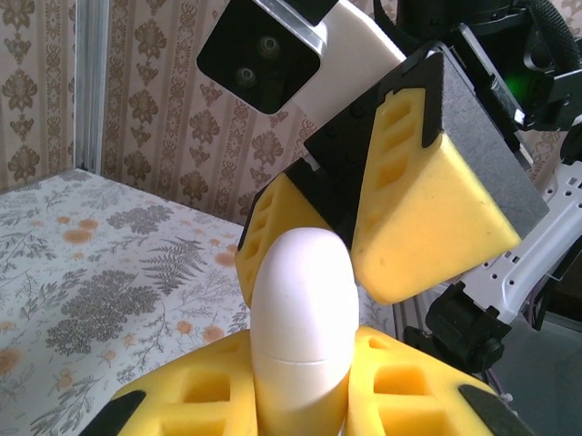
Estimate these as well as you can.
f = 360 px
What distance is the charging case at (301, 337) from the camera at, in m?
roughly 0.062 m
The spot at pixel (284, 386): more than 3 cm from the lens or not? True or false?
true
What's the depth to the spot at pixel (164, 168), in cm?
roughly 79.9 cm
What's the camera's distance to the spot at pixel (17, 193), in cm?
roughly 61.6 cm
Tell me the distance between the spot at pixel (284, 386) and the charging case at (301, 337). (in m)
roughly 0.010 m
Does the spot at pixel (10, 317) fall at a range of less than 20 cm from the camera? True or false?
false
